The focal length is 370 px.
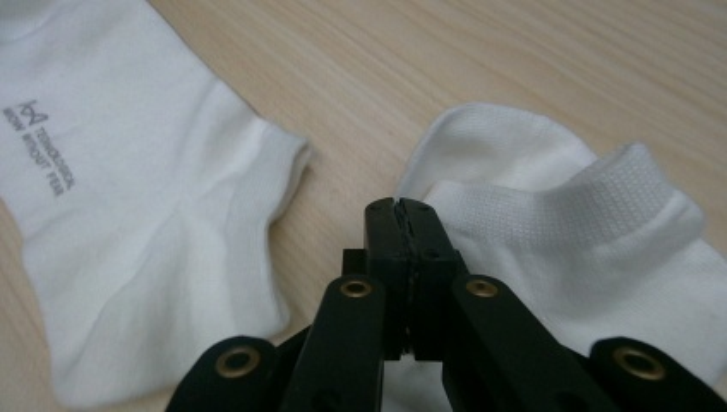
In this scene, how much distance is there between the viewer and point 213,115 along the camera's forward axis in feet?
0.446

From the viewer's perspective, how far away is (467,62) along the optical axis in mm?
148

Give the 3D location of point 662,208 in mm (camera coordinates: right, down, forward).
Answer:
(66, 1, 81)

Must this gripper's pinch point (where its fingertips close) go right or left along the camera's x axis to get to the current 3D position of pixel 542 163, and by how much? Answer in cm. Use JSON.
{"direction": "right", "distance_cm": 4.0}

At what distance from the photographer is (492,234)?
9.0 centimetres

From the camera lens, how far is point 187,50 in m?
0.149

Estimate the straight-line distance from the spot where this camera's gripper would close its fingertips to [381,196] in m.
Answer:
0.015

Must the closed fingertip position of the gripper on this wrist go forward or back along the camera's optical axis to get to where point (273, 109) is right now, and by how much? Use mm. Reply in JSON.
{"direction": "forward", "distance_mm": 26}

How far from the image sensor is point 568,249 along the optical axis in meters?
0.084

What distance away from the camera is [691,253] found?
0.089 m

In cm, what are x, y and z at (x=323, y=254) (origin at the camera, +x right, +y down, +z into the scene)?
(-1.2, 1.5, 11.6)

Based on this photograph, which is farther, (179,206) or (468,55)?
(468,55)

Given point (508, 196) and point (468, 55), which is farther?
point (468, 55)

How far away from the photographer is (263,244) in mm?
117

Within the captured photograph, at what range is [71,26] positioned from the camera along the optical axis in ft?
0.508

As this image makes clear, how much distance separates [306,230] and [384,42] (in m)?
0.087

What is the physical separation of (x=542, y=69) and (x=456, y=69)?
3.4 centimetres

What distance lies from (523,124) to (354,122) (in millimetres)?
59

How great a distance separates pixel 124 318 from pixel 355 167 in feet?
0.275

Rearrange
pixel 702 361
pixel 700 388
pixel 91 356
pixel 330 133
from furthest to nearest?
pixel 330 133 > pixel 91 356 > pixel 702 361 > pixel 700 388

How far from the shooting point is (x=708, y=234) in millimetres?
119

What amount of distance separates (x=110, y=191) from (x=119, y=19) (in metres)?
0.083

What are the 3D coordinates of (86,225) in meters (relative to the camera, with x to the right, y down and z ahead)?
(-0.089, 0.006, 0.119)

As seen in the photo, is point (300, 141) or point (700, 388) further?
point (300, 141)

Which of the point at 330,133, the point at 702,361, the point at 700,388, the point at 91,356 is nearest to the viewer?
the point at 700,388

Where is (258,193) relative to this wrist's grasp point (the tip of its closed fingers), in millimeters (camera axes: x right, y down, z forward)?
(-44, -11, 11)

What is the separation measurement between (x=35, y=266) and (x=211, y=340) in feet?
0.202
